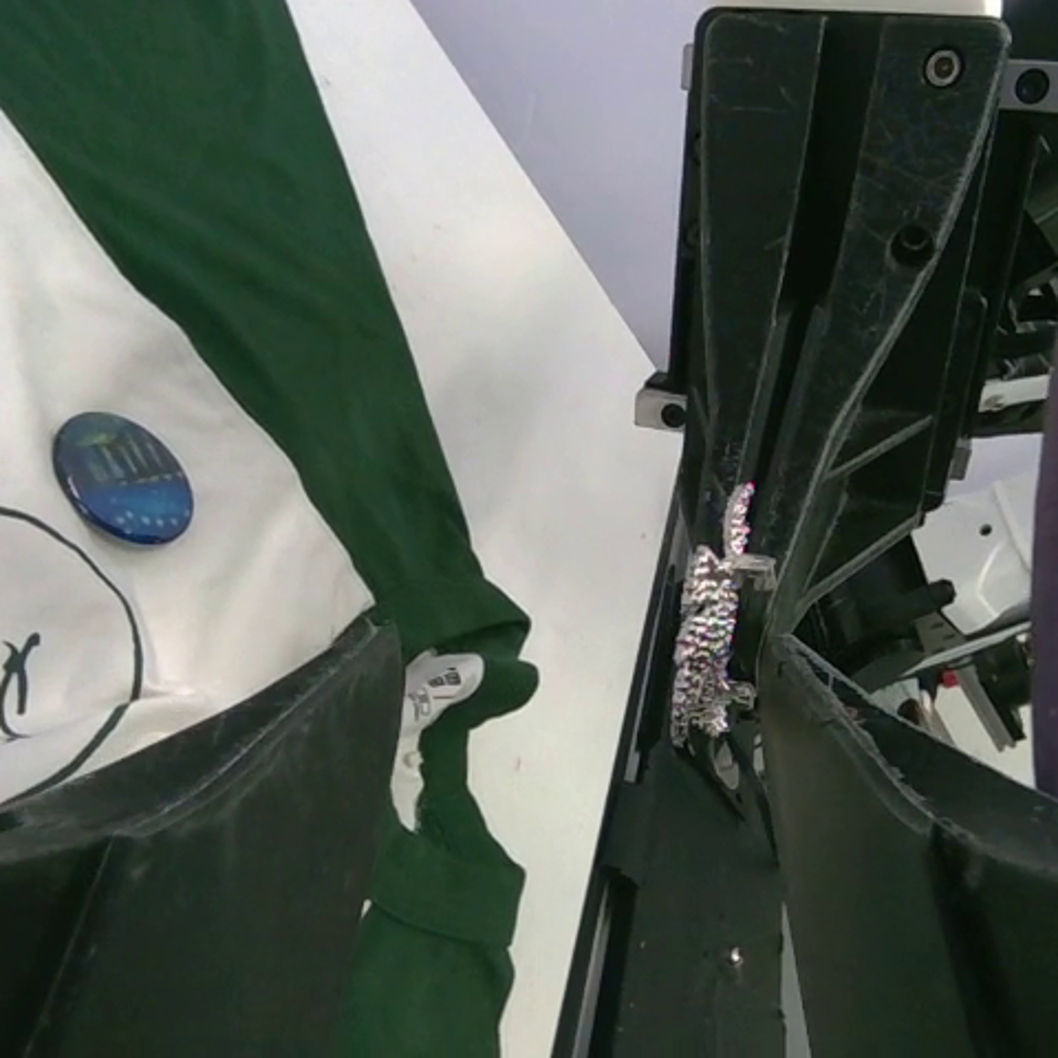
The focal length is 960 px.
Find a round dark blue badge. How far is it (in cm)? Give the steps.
Location: (124, 479)
Edge pixels: (79, 414), (164, 542)
Apparent span = sqrt((164 - 79)^2 + (542 - 414)^2) = 154 px
Actual span: about 4.4 cm
Depth = focal length * actual span / apparent span = 960 * 4.4 / 154 = 27.4 cm
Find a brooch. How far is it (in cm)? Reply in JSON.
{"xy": [710, 640], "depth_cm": 15.4}
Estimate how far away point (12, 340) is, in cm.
26.5
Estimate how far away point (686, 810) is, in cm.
48.8
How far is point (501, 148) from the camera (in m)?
0.649
